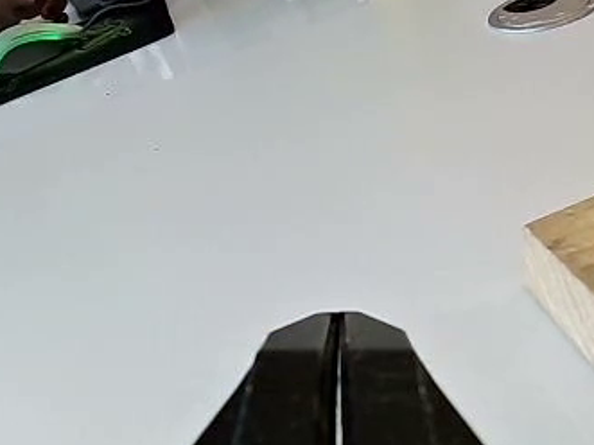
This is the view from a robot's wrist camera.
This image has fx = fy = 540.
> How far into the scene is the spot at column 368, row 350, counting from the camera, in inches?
Approximately 3.0 in
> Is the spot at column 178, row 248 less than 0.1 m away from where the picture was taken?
No
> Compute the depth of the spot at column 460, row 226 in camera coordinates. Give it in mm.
Approximately 193 mm
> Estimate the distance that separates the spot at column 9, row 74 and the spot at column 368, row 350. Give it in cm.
Approximately 70.3 cm
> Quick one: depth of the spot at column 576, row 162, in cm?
Approximately 20.0 cm
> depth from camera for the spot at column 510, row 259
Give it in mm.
Approximately 172 mm
